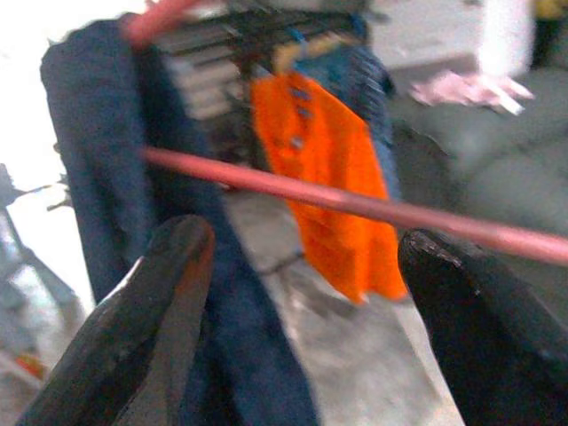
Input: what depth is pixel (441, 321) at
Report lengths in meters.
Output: The camera is separated from pixel (441, 321) by 0.080 m.
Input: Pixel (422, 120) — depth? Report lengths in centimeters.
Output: Pixel (422, 120) sits 94.1 cm from the camera.
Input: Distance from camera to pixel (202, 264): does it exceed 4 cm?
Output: Yes.
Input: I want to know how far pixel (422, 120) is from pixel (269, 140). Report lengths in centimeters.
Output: Taking depth into account, pixel (422, 120) and pixel (269, 140) are 41.2 cm apart.
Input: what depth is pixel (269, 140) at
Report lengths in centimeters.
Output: Relative to the camera, pixel (269, 140) sits at a depth of 91.7 cm.
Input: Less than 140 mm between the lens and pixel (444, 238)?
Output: Yes.
